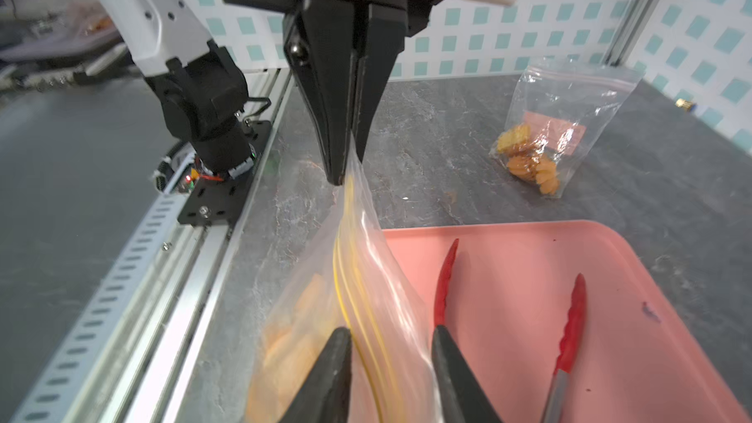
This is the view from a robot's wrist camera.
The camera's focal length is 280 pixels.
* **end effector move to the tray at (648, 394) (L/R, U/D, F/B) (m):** right by 0.198 / down by 0.141 / forward by 0.067
